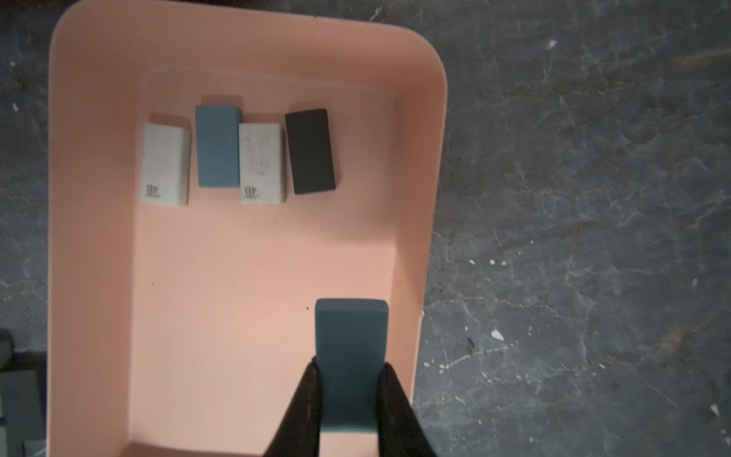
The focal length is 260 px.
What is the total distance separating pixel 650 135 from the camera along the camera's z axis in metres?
0.174

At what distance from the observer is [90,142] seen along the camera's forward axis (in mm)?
130

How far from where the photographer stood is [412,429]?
64 mm

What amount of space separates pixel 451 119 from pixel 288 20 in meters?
0.109

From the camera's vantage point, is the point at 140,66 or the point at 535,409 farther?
the point at 535,409

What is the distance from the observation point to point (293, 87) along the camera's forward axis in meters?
0.163

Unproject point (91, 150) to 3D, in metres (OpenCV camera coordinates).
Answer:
(-0.133, -0.037, 0.130)

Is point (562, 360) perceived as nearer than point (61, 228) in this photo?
No

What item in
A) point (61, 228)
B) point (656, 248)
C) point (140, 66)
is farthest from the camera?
point (656, 248)

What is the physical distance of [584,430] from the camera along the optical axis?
18.1 cm

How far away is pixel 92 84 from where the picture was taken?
12.9cm

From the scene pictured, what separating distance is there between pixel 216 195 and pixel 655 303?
30.7 cm

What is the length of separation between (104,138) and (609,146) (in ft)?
1.013

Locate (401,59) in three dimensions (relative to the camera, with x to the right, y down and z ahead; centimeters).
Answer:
(2.6, -8.6, 13.9)

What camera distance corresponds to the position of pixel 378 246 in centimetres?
16.8

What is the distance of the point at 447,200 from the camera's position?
0.555ft

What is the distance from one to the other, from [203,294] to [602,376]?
27.8cm

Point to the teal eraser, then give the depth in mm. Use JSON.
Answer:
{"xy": [351, 332], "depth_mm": 88}
